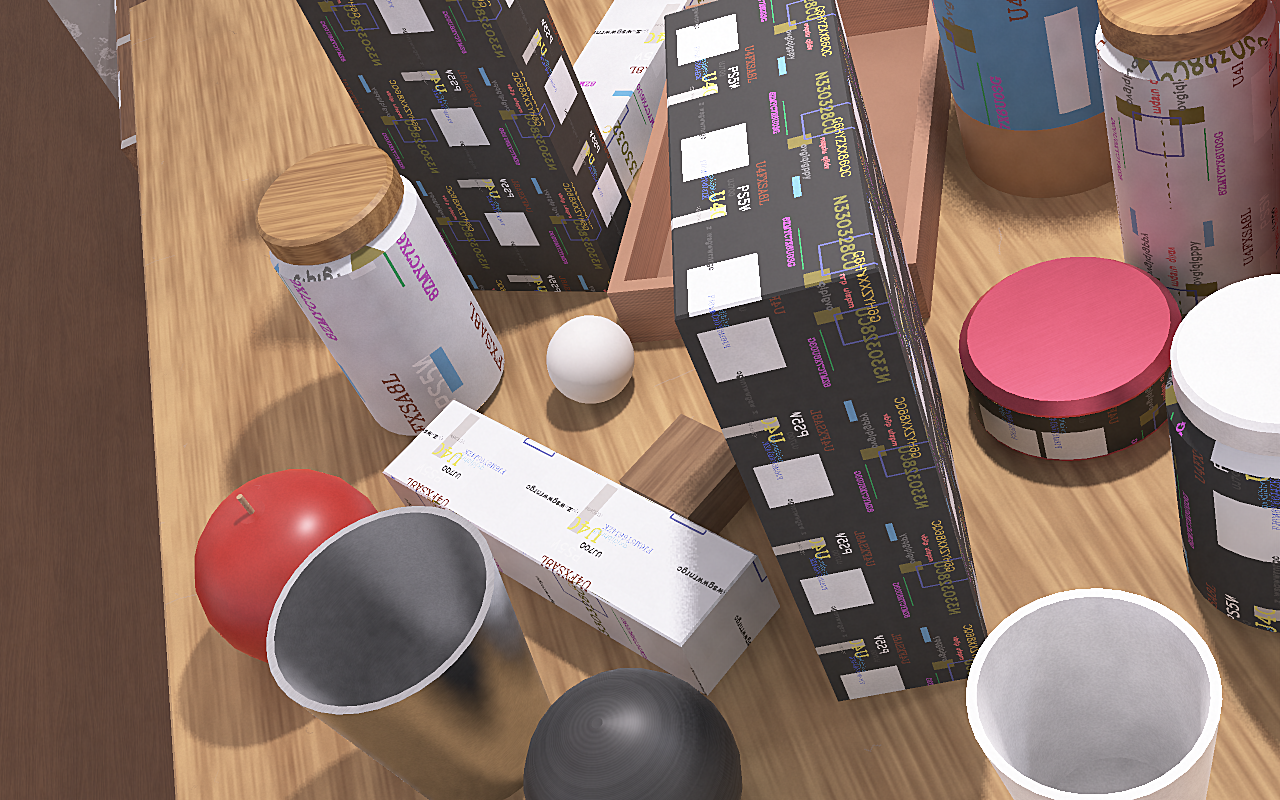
(1) Not the pixel distance, the real one: how far is the can at pixel (1070,357) from the point at (1035,494)? Use cm. No need to be exact.
Solution: Roughly 5 cm in a straight line.
(2) Estimate the distance from the camera to the block at pixel (690,475). Use cm. No need to be exact.
Solution: I'd say 64 cm.
(3) Quick check: how far is the block at pixel (690,475) from the point at (1226,715)? Use cm. No need to be exact.
Solution: Approximately 22 cm.
(4) What is the true 3D distance from the box at pixel (592,545) to the point at (826,479)? Use cm. No need to be exact.
Solution: 16 cm or so.
